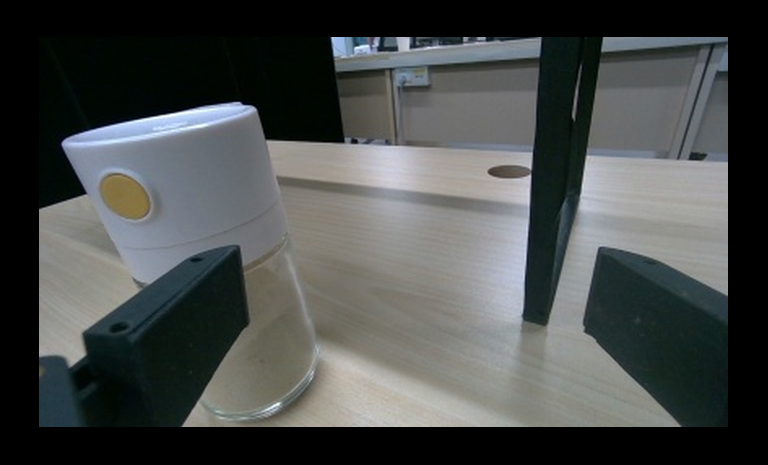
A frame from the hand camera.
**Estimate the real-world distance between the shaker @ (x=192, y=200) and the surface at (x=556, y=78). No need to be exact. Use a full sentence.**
The real-world distance between the shaker @ (x=192, y=200) and the surface at (x=556, y=78) is approximately 172 millimeters.

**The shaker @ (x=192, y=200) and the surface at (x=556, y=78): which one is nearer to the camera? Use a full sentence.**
Of the shaker @ (x=192, y=200) and the surface at (x=556, y=78), the lower depth value goes to the shaker @ (x=192, y=200).

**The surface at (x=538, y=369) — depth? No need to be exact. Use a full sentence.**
Relative to the camera, the surface at (x=538, y=369) sits at a depth of 197 millimeters.

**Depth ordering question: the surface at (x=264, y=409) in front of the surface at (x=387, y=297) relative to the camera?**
yes

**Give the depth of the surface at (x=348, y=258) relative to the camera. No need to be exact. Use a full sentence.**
The surface at (x=348, y=258) sits 321 millimeters from the camera.

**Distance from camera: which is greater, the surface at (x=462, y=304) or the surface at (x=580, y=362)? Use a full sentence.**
Seen from the camera, of the surface at (x=462, y=304) and the surface at (x=580, y=362) the further one is the surface at (x=462, y=304).

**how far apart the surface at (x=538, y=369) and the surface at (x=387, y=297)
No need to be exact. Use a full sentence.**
A string stretched from the surface at (x=538, y=369) to the surface at (x=387, y=297) would measure 112 millimeters.

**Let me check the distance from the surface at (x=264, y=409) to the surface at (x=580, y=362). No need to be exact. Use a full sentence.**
The 3D distance between the surface at (x=264, y=409) and the surface at (x=580, y=362) comes to 177 millimeters.

